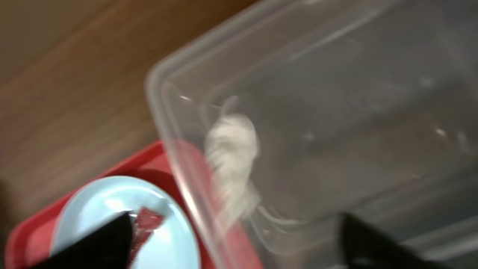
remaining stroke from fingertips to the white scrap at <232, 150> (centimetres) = 15.8
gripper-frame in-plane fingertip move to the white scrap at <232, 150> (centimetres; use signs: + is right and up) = [-0.5, -5.3]
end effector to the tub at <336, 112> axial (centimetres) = 16.0
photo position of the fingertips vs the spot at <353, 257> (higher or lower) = higher
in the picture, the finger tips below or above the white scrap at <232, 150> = below
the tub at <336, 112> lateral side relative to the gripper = right
